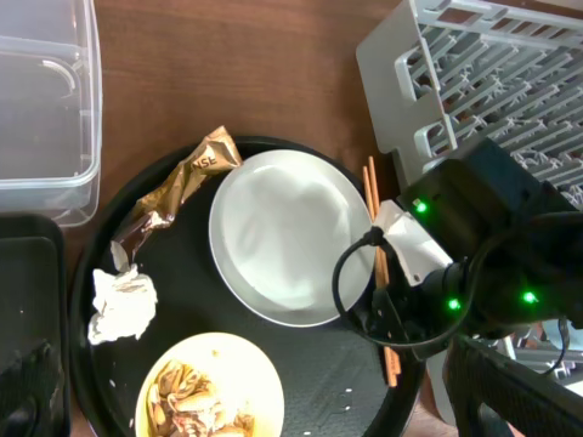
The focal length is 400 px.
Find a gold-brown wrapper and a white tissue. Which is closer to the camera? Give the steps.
Gold-brown wrapper: at (215, 158), depth ≈ 39.0 cm
White tissue: at (126, 296), depth ≈ 32.6 cm
Compare the depths: 32.6 < 39.0
Answer: white tissue
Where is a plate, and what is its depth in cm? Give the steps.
Pixel: (288, 217)
Edge pixels: (255, 312), (313, 156)
Span in pixels = sqrt((313 - 255)^2 + (312 - 156)^2) = 166 px
Physical span ≈ 18.3 cm
Distance from the camera = focal length * physical span / span in pixels = 400 * 18.3 / 166 = 44.1 cm
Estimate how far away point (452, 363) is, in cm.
9.3
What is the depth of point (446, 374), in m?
0.096
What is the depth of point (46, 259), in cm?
34.2
